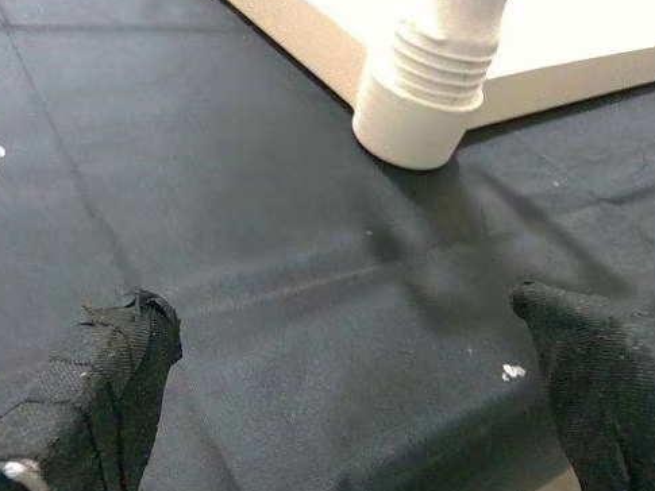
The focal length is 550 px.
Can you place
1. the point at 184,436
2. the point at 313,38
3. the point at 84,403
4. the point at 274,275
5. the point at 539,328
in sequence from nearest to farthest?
the point at 84,403
the point at 539,328
the point at 184,436
the point at 274,275
the point at 313,38

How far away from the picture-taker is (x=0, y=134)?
218 mm

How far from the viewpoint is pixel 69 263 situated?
18.1cm

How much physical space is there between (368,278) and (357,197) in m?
0.049

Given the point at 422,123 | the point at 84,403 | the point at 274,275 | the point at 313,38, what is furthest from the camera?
the point at 313,38

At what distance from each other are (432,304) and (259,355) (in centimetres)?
7.4

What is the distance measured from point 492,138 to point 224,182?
168 millimetres

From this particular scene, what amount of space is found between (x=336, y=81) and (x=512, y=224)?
4.92 inches

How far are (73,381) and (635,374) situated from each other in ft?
0.242

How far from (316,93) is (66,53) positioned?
5.10 inches

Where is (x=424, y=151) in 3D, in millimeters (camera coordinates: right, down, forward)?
(46, -45, 265)

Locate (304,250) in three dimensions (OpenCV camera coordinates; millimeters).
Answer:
(-9, 2, 215)

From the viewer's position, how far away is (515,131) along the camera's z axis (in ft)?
1.098

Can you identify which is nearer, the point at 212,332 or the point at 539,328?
the point at 539,328

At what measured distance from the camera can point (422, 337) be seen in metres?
0.198

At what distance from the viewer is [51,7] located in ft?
0.982

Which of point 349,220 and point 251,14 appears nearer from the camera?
point 349,220

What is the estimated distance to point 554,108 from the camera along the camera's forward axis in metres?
0.373

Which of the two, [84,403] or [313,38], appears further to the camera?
[313,38]

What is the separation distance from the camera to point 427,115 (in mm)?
251

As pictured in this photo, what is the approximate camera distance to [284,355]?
177 millimetres

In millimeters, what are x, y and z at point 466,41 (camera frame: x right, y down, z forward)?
(58, -86, 234)

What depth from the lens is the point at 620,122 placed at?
38.4 cm
